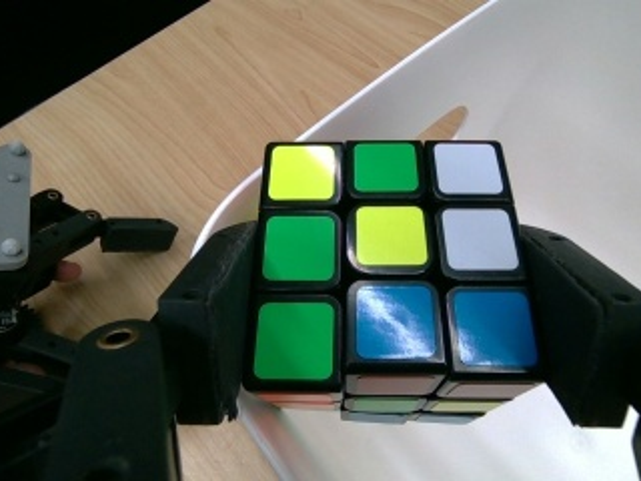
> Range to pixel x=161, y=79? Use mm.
361 millimeters
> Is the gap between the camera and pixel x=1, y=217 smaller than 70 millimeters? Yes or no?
no
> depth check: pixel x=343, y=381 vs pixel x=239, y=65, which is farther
pixel x=239, y=65
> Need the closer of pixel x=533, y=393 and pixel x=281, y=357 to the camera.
pixel x=281, y=357
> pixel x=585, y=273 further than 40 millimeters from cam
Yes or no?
yes
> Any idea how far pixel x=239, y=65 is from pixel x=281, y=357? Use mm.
324 millimeters
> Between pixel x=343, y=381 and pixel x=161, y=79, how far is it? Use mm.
346 millimeters
